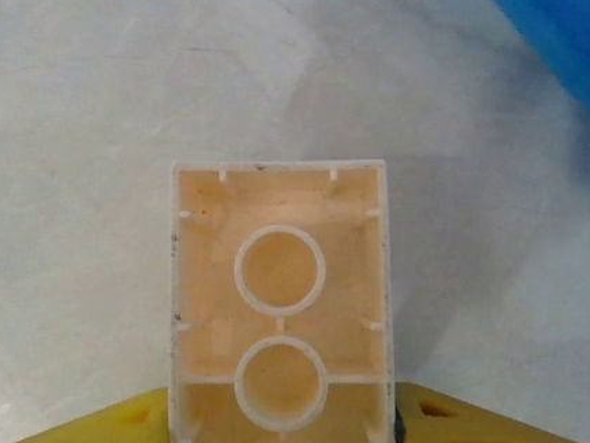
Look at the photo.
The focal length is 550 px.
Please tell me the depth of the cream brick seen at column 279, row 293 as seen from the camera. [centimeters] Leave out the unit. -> 8.6
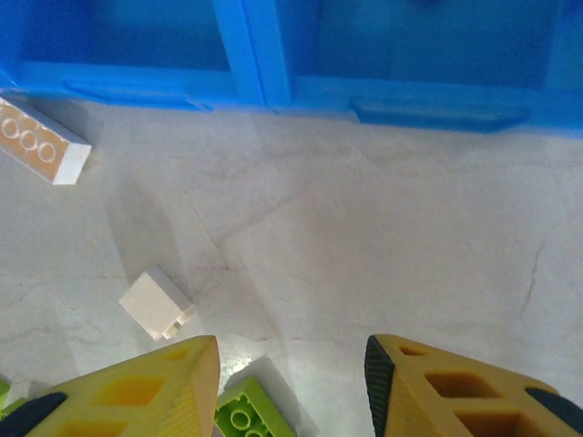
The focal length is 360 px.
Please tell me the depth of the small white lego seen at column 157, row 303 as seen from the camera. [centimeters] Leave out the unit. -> 23.8
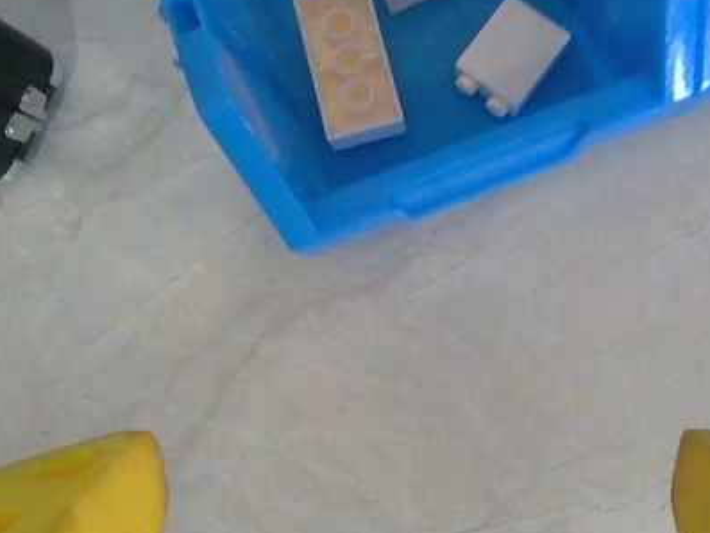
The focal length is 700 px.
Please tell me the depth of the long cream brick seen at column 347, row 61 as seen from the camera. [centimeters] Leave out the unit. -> 28.2
